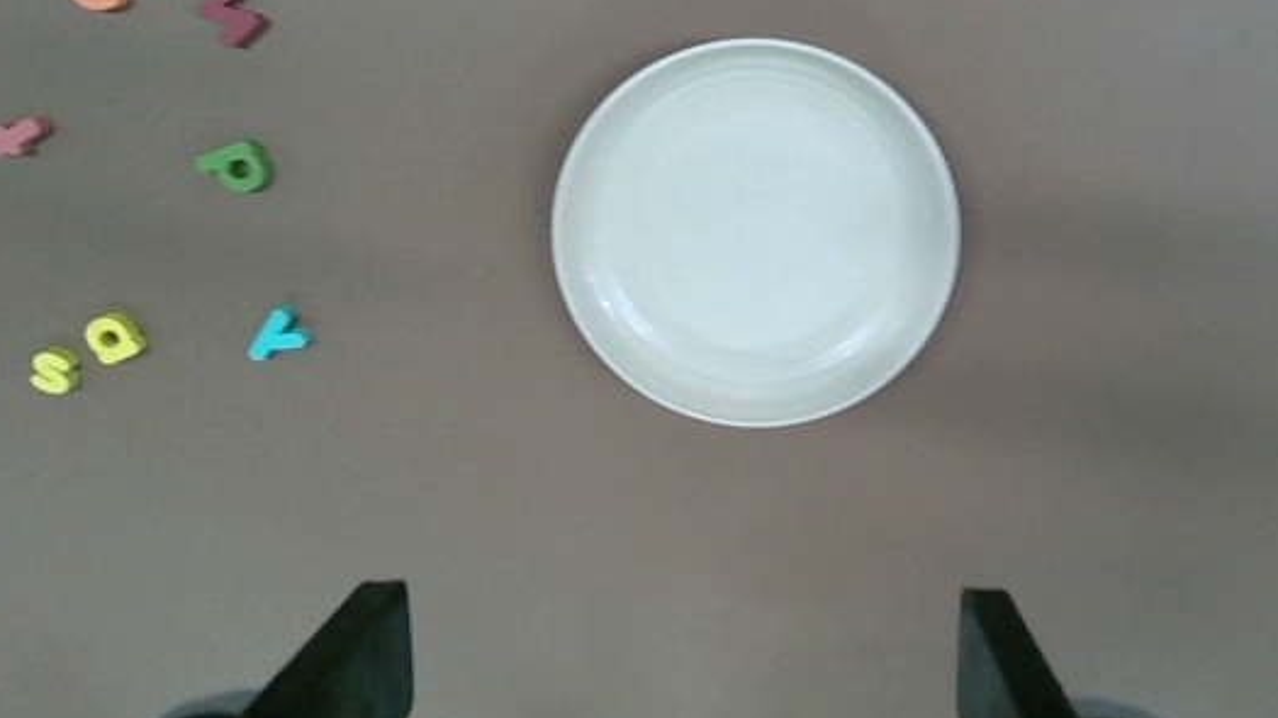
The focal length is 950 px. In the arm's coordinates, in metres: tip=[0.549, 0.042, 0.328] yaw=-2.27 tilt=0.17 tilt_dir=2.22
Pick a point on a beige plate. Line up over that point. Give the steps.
Beige plate: at (758, 232)
Going straight down, the gripper lands at: (752, 202)
Offset right in the image ≈ 0.003 m
Offset up in the image ≈ -0.016 m
Image right, in the arm's axes = (cos(yaw), sin(yaw)) = (cos(-2.27), sin(-2.27)) = (-0.644, -0.765)
Image up, in the arm's axes = (-sin(yaw), cos(yaw)) = (0.765, -0.644)
Move = offset right × image right + offset up × image up = 0.003 × (-0.644, -0.765) + (-0.016) × (0.765, -0.644) = (-0.014, 0.008) m
Goal = tip + move = (0.549, 0.042) + (-0.014, 0.008) = (0.535, 0.050) m
Distance to move = √((-0.014)² + 0.008²) = 0.016 m
Lined up already (within 0.02 m)? 0.016 < 0.02, so yes
